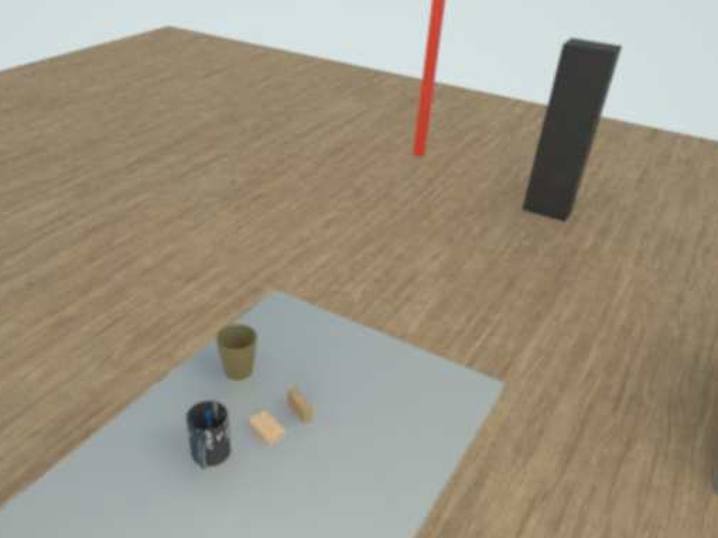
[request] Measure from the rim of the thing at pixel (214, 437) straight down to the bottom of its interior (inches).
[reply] 3.5 in.
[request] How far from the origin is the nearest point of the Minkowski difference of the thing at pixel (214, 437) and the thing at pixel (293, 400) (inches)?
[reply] 5.6 in.
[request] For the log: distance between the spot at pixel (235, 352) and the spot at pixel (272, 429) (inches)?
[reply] 6.7 in.
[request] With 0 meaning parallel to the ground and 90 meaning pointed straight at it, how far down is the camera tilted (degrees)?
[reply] 33°.
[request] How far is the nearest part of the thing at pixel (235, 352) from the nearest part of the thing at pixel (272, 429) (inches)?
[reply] 4.3 in.
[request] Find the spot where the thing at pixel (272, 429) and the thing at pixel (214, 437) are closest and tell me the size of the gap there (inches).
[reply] 2.0 in.
